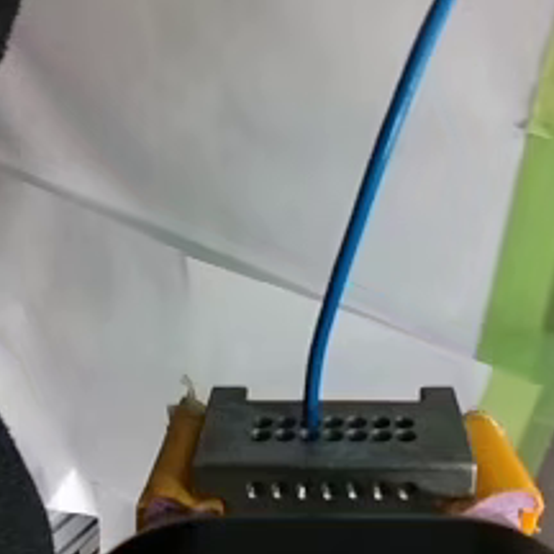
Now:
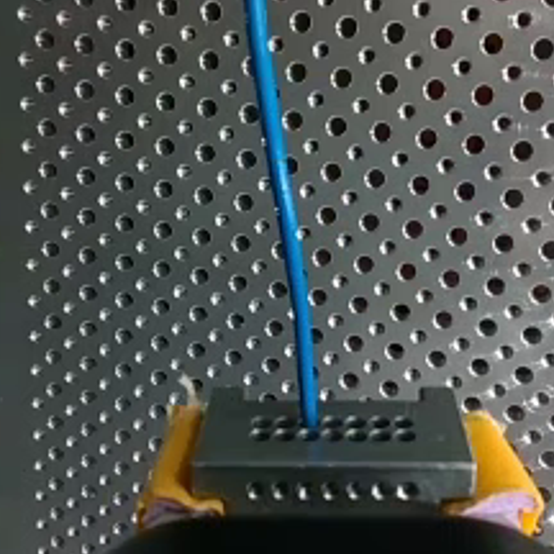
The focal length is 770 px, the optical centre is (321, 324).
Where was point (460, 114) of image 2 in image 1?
out of view
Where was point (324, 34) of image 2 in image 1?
out of view
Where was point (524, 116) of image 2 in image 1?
out of view
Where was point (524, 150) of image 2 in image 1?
out of view
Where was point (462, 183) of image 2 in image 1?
out of view
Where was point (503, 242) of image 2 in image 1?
out of view
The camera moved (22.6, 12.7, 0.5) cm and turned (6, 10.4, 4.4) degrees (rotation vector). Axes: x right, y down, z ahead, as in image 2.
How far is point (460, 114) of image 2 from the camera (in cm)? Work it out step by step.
Match in image 1: out of view, so can't triangulate
Depth by eye ≈ 32.8 cm
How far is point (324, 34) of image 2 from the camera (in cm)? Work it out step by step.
Match in image 1: out of view, so can't triangulate
Depth by eye ≈ 32.8 cm
